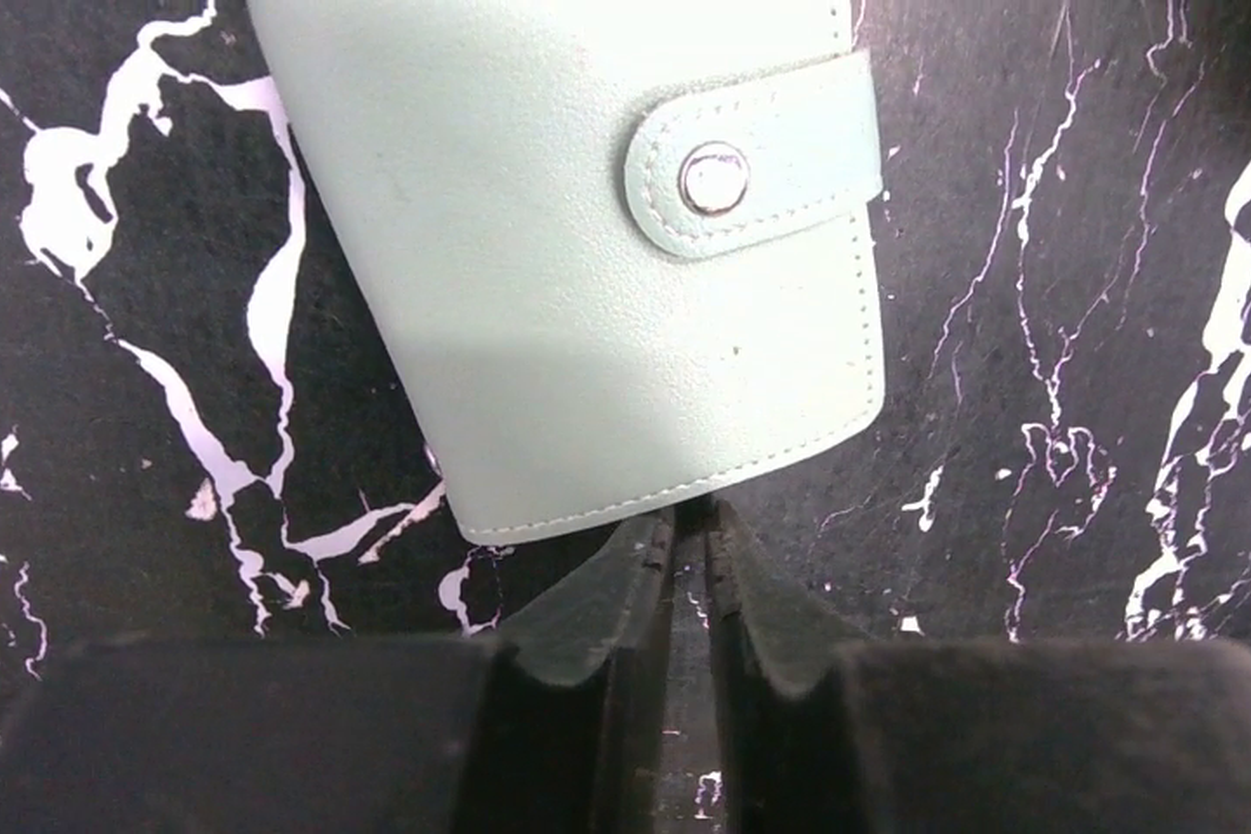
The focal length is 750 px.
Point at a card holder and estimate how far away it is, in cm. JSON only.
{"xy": [595, 164], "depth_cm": 10.0}
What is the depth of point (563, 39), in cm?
9.3
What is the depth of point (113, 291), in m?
0.110
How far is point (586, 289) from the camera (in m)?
0.107
